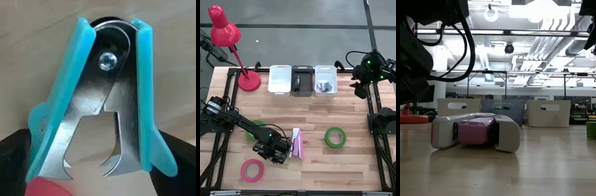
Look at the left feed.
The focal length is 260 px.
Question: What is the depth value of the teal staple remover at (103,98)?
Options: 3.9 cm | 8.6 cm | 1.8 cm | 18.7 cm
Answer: 8.6 cm

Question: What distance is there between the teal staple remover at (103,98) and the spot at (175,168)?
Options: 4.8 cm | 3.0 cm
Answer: 3.0 cm

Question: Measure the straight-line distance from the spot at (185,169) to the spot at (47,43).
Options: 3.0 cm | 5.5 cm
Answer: 5.5 cm

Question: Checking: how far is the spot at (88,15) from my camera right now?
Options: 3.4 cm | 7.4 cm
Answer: 7.4 cm

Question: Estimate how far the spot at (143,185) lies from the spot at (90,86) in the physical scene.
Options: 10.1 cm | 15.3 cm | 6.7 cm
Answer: 10.1 cm

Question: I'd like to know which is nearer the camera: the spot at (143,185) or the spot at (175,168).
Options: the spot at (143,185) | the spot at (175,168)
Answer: the spot at (175,168)

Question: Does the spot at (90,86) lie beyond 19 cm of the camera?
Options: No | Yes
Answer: No

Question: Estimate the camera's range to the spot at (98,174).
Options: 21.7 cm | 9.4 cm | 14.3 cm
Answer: 14.3 cm

